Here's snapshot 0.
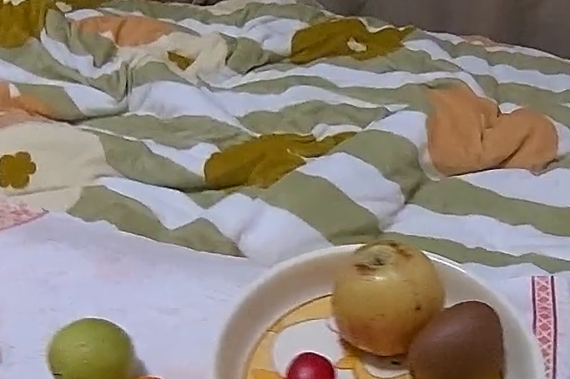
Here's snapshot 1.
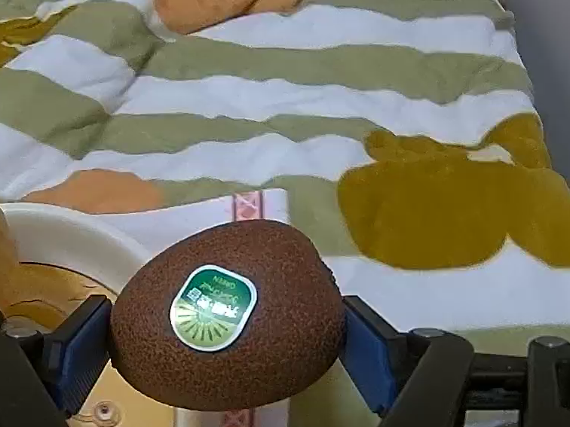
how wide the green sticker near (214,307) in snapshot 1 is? 0.7 in
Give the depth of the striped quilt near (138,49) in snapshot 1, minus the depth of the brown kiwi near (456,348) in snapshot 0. 12.9 in
